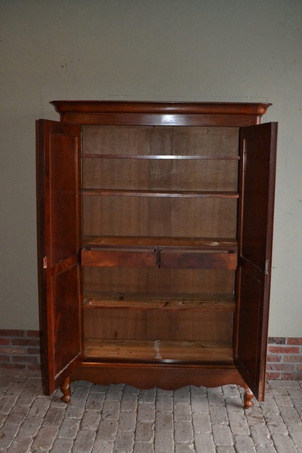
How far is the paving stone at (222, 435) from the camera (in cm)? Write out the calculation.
Opposite edges: (221, 424), (221, 446)
Physical size ≈ 12.8 cm
Apparent size = 446 - 424 = 22 px
Focal length ≈ 440 px
Depth = focal length * physical size / apparent size = 440 * 12.8 / 22 = 256.0 cm
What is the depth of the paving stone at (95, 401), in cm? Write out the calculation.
Opposite edges: (86, 400), (104, 400)
Physical size ≈ 11.4 cm
Apparent size = 104 - 86 = 18 px
Depth = focal length * physical size / apparent size = 440 * 11.4 / 18 = 278.7 cm
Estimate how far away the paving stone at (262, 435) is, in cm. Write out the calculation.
Opposite edges: (259, 424), (259, 447)
Physical size ≈ 13.3 cm
Apparent size = 447 - 424 = 23 px
Depth = focal length * physical size / apparent size = 440 * 13.3 / 23 = 254.4 cm
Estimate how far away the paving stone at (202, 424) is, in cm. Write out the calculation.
Opposite edges: (201, 412), (201, 433)
Physical size ≈ 12.5 cm
Apparent size = 433 - 412 = 21 px
Depth = focal length * physical size / apparent size = 440 * 12.5 / 21 = 261.9 cm
